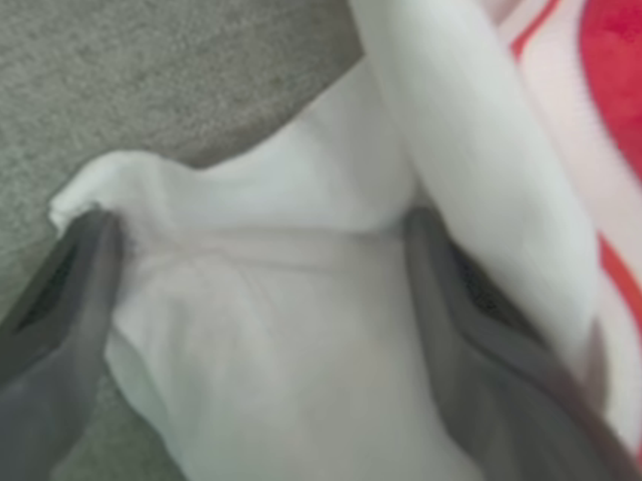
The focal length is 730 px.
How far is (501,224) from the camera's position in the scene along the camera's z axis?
89mm

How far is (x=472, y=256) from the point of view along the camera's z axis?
0.304ft

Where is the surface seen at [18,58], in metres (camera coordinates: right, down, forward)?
(-0.037, -0.023, 0.085)

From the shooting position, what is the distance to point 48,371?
0.241 ft

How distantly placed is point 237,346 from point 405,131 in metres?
0.035

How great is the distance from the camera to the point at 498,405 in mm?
77

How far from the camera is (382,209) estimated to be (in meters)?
0.099

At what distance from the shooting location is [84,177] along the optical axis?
0.295ft

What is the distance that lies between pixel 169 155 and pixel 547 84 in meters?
0.053

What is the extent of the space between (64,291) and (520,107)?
0.188 feet

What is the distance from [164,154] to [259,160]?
0.041ft

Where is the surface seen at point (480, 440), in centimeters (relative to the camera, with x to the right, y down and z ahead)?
(1.7, 2.1, 8.1)

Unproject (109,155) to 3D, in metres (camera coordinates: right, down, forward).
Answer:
(-0.027, -0.011, 0.091)

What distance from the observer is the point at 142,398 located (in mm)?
97

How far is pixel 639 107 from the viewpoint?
111mm

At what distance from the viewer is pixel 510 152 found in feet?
0.284
